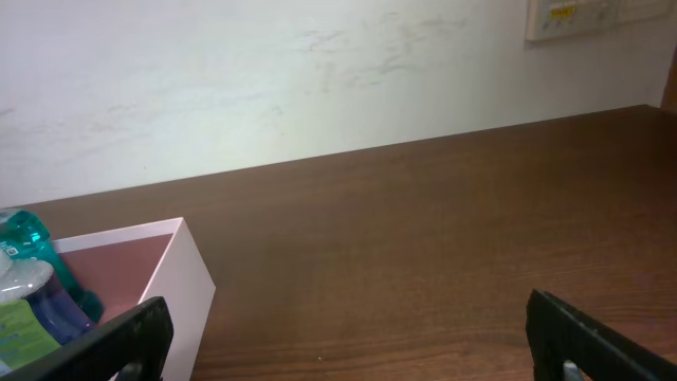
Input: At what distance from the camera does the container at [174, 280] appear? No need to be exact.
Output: Somewhere near 273 mm.
